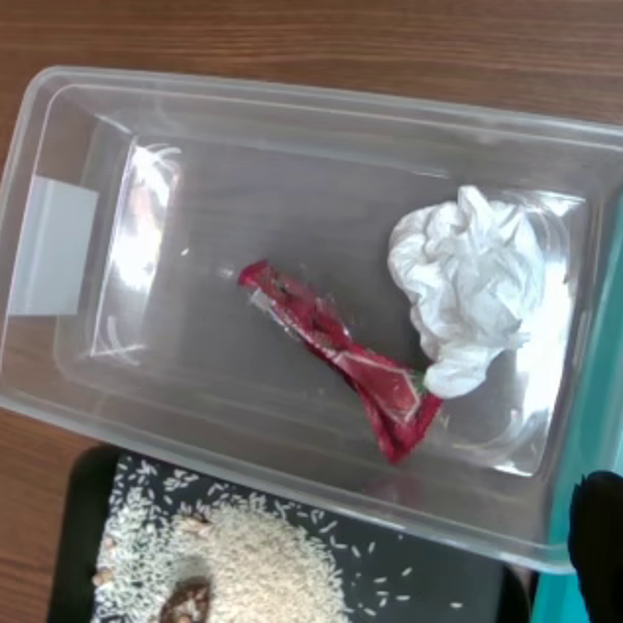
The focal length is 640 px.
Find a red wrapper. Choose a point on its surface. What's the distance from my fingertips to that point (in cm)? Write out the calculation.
Where the fingertips would meet: at (263, 497), depth ≈ 9.5 cm
Red wrapper: at (399, 407), depth ≈ 35.4 cm
Ahead = object depth − fingertip depth = 35.4 − 9.5 = 25.9 cm
Right of the fingertips ≈ 7.3 cm
Down from the fingertips ≈ 4.2 cm
Distance = √(ahead² + right² + down²) = √(25.9² + 7.3² + 4.2²) = 27.2 cm
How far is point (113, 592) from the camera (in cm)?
42.7
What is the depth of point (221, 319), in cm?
41.4
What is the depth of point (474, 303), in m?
0.311
